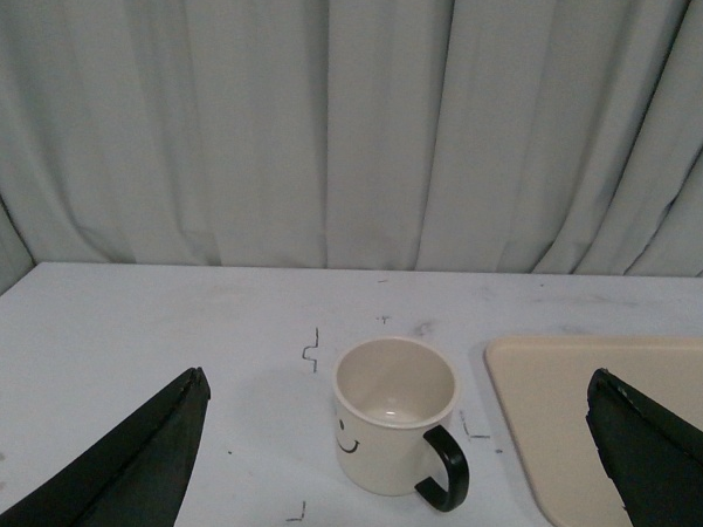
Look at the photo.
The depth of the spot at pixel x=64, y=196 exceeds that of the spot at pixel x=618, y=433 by 18.7 inches.
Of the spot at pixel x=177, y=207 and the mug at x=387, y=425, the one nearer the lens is the mug at x=387, y=425.
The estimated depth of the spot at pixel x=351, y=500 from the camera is 13.5 inches.
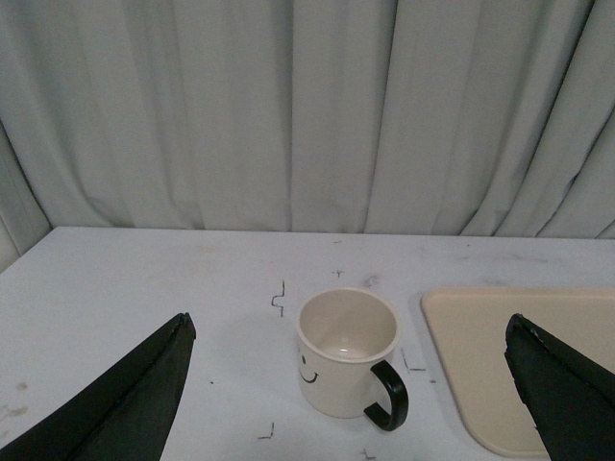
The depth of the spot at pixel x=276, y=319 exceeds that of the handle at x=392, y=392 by 6.7 inches.
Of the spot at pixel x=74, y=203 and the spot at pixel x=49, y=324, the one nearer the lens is the spot at pixel x=49, y=324.
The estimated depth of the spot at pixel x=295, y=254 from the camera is 22.7 inches.
